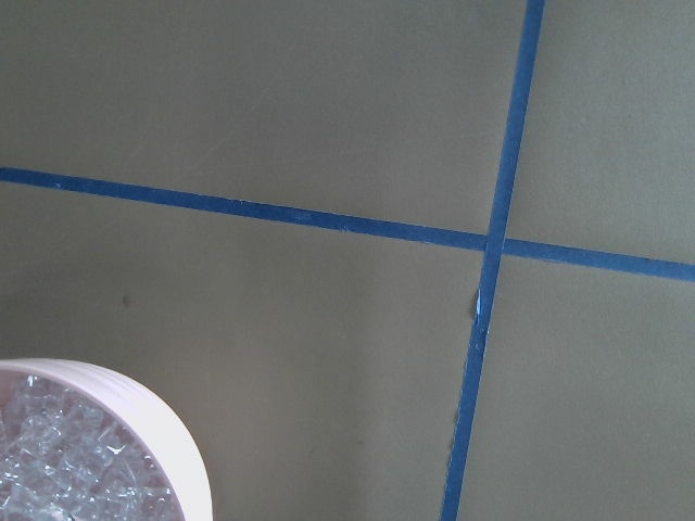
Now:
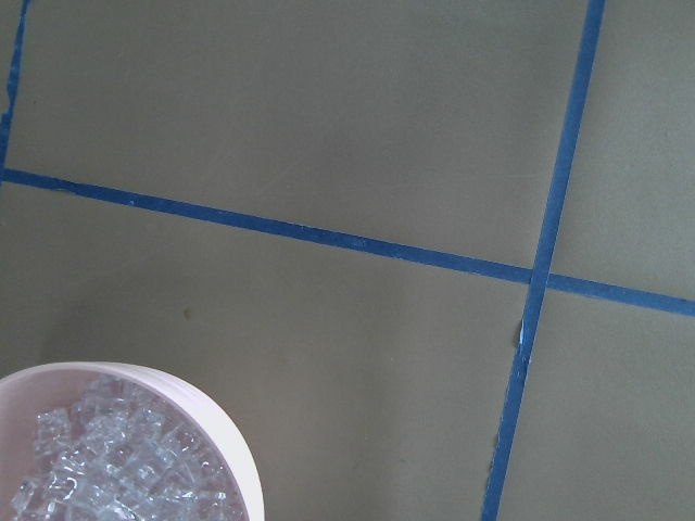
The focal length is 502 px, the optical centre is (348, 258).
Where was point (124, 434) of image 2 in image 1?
[60, 433]
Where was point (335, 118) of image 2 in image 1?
[269, 82]
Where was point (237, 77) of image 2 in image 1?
[161, 42]
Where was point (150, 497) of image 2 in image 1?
[91, 498]
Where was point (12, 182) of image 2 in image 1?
out of view
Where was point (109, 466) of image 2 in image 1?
[46, 467]
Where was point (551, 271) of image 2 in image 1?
[506, 236]
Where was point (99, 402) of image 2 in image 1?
[29, 401]
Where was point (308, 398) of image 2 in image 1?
[259, 384]
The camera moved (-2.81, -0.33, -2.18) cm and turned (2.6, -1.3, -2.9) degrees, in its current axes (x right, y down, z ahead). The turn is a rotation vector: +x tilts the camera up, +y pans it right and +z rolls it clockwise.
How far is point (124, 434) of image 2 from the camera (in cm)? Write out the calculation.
In image 1: (60, 433)
Lens distortion: small
Without the rotation = (60, 433) rotated by (-2.6, 1.3, 2.9) degrees = (61, 442)
Parallax in x = 61 - 124 = -63 px
Pixels from centre = 61 - 348 = -287 px
Depth = (focal length * move right - pixels from centre * move ahead) / parallax = (502 * (-2.81) - (-287) * (-2.18)) / (-63) = (-1410.62 - 625.66) / (-63) = -2036.28 / (-63) = 32.3 cm
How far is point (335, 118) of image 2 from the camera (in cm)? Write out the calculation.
In image 1: (269, 82)
Lens distortion: small
Without the rotation = (269, 82) rotated by (-2.6, 1.3, 2.9) degrees = (290, 104)
Parallax in x = 290 - 335 = -45 px
Pixels from centre = 290 - 348 = -58 px
Depth = (focal length * move right - pixels from centre * move ahead) / parallax = (502 * (-2.81) - (-58) * (-2.18)) / (-45) = (-1410.62 - 126.44) / (-45) = -1537.06 / (-45) = 34.2 cm
